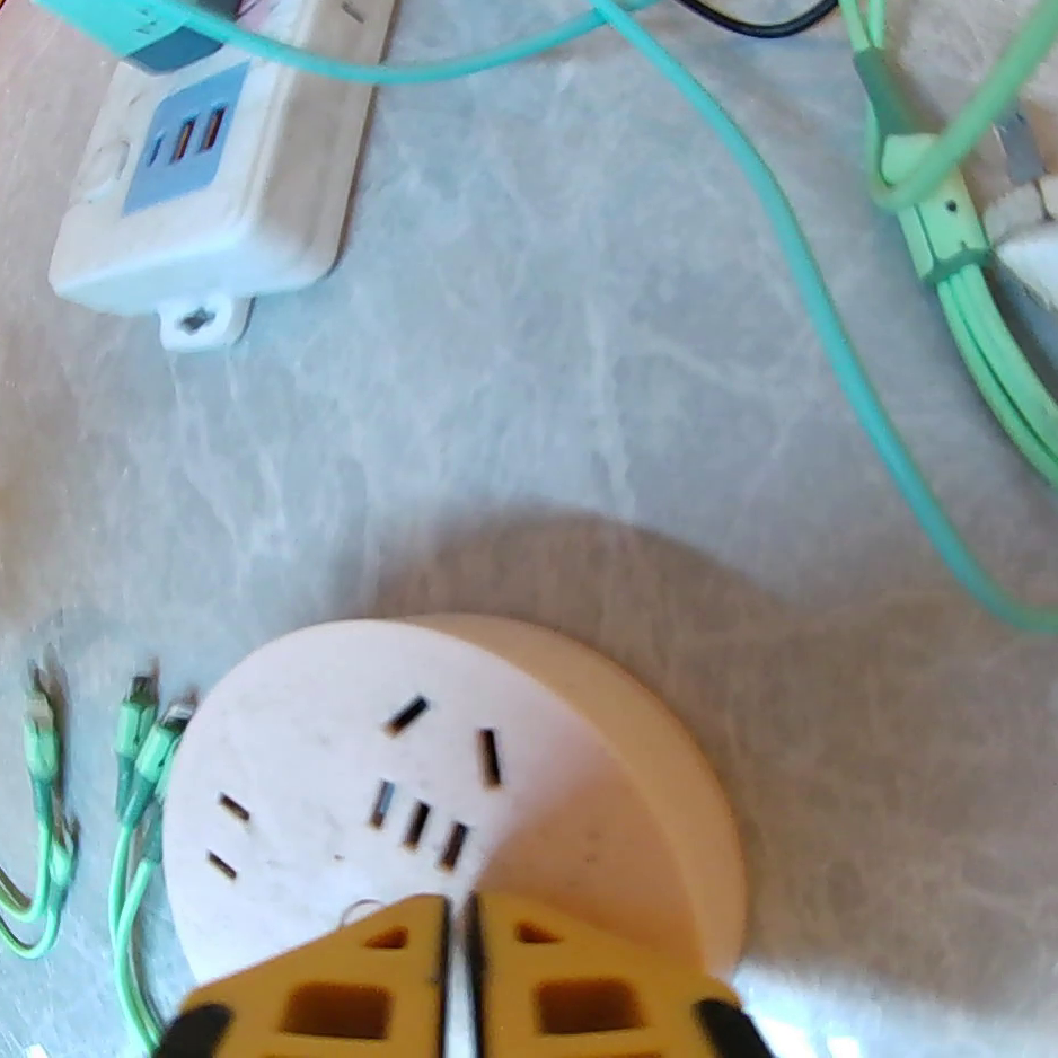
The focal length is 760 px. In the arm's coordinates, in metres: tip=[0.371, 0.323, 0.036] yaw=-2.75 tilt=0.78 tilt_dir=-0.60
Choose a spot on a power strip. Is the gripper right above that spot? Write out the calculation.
Power strip: at (221, 184)
Going straight down, the gripper lands at: (465, 884)
Error right in the picture ≈ -0.050 m
Error up in the picture ≈ 0.120 m
Picture right, in the arm's axes = (cos(yaw), sin(yaw)) = (cos(-2.75), sin(-2.75)) = (-0.924, -0.382)
Picture up, in the arm's axes = (-sin(yaw), cos(yaw)) = (0.382, -0.924)
Move = error right × picture right + error up × picture up = -0.050 × (-0.924, -0.382) + 0.120 × (0.382, -0.924) = (0.092, -0.092) m
New position = tip + move = (0.371, 0.323) + (0.092, -0.092) = (0.463, 0.231) m
Length of the move = √(0.092² + (-0.092)²) = 0.130 m
Lined up (within 0.02 m)? 0.130 ≥ 0.02, so no
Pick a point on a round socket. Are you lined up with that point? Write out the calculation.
Round socket: at (447, 795)
Going straight down, the gripper lands at: (465, 884)
Error right in the picture ≈ -0.003 m
Error up in the picture ≈ 0.013 m
Picture right, in the arm's axes = (cos(yaw), sin(yaw)) = (cos(-2.75), sin(-2.75)) = (-0.924, -0.382)
Picture up, in the arm's axes = (-sin(yaw), cos(yaw)) = (0.382, -0.924)
Move = error right × picture right + error up × picture up = -0.003 × (-0.924, -0.382) + 0.013 × (0.382, -0.924) = (0.008, -0.011) m
New position = tip + move = (0.371, 0.323) + (0.008, -0.011) = (0.379, 0.312) m
Length of the move = √(0.008² + (-0.011)²) = 0.014 m
Lined up (within 0.02 m)? 0.014 < 0.02, so yes
